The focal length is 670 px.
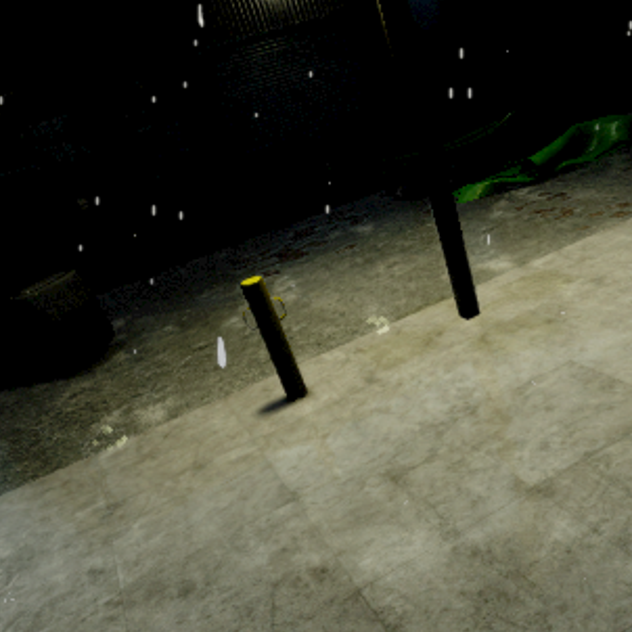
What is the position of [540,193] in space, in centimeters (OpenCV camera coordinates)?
(394, -210, 1166)

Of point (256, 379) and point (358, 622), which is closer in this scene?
point (358, 622)

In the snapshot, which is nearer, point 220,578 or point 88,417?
point 220,578

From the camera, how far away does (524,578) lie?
3367 millimetres

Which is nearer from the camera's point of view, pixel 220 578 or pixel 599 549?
pixel 599 549

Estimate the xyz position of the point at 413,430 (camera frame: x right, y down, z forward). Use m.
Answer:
(0.79, 0.93, 5.30)

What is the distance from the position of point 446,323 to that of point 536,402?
224 cm

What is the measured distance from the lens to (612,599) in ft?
9.87

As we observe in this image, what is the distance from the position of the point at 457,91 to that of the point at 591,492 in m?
19.2

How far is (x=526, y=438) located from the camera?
463 centimetres

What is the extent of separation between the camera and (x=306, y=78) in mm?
21835

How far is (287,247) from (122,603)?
973cm

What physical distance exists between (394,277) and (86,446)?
15.1 feet

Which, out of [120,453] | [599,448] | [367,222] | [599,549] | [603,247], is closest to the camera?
[599,549]

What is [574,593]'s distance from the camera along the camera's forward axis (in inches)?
124

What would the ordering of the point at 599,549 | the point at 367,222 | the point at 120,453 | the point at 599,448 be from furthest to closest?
1. the point at 367,222
2. the point at 120,453
3. the point at 599,448
4. the point at 599,549

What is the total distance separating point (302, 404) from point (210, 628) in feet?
9.04

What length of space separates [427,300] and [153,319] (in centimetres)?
514

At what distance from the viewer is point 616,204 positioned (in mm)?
9747

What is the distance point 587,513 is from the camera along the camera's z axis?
144 inches

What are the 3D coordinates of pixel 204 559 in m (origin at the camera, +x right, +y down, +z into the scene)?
(-0.76, 1.69, 4.63)

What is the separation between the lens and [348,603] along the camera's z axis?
3699 mm

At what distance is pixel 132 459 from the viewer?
656 centimetres
